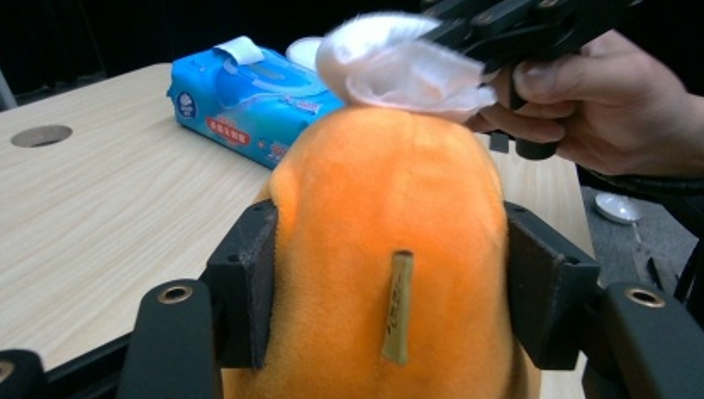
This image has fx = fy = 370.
what depth is the spot at (411, 387) at
Roughly is fine. Reply in plain English.
Answer: Its depth is about 80 mm.
Out of the spot at (409, 70) and the spot at (39, 172), which is closer in? Reply in plain English.
Answer: That would be the spot at (409, 70).
How far does the camera sit from the spot at (650, 92)? Roughly is fine. Reply in plain English.
Answer: Approximately 171 mm.
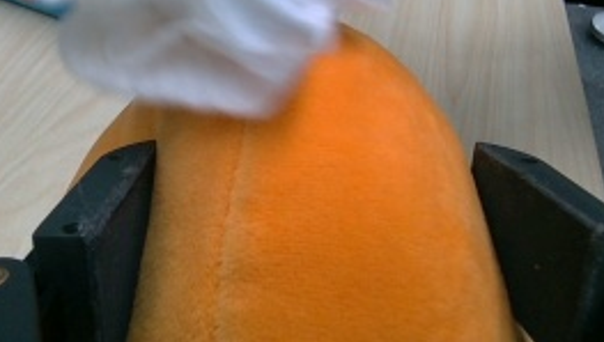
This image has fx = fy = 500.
what depth is the spot at (3, 175) at
Roughly is fine. Reply in plain English.
Answer: Its depth is about 219 mm.
Out of the spot at (568, 285) and the spot at (405, 3), which is closer in? Reply in plain English.
Answer: That would be the spot at (568, 285).
How far does the camera sit from the spot at (288, 320)? Roughly is fine. Reply in plain English.
Answer: Approximately 67 mm.
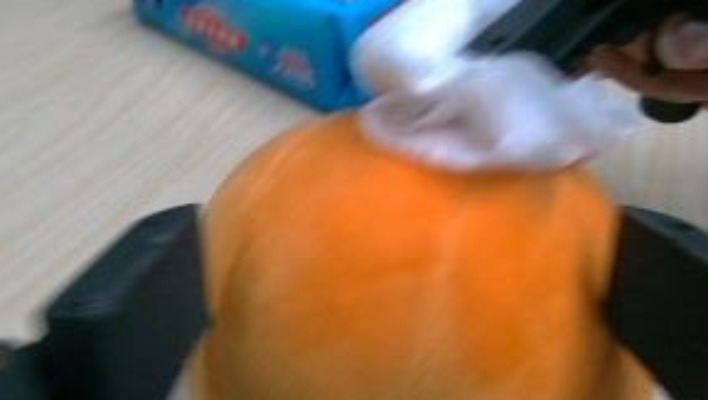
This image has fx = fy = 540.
what depth is the spot at (306, 38) at
Roughly is fine. Reply in plain English.
Answer: Its depth is about 294 mm.
Out of the spot at (129, 342) and the spot at (247, 141), which is closer in? Reply in plain English.
Answer: That would be the spot at (129, 342).
How far does the camera sit from the spot at (650, 303)? Roughly is fine. Reply in plain English.
Answer: Approximately 84 mm.
